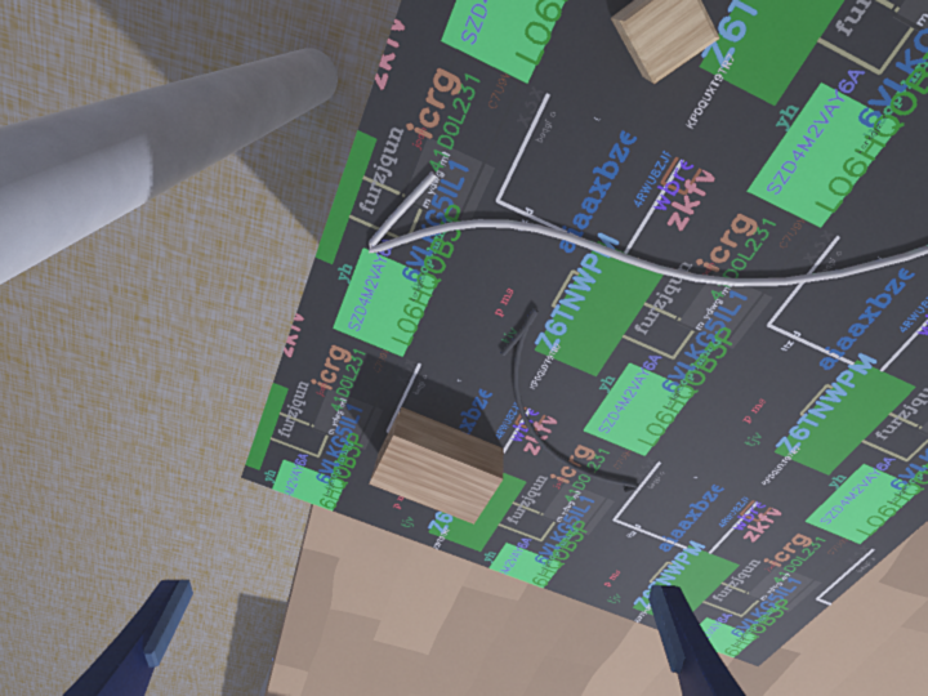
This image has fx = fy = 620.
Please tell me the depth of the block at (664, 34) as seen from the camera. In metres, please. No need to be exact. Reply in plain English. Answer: Estimated at 0.24 m.
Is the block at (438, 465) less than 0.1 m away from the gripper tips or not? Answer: No.
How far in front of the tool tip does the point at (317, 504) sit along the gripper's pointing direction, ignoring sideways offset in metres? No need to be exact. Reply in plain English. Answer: That'd be 0.21 m.
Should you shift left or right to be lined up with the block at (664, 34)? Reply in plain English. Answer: Going by the photo, right.
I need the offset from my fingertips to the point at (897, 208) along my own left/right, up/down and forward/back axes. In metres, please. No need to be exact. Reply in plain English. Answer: 0.21 m to the right, 0.04 m up and 0.19 m forward, relative to the hand.
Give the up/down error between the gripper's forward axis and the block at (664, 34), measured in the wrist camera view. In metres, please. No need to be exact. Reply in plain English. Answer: That's 0.11 m up, gripper frame.
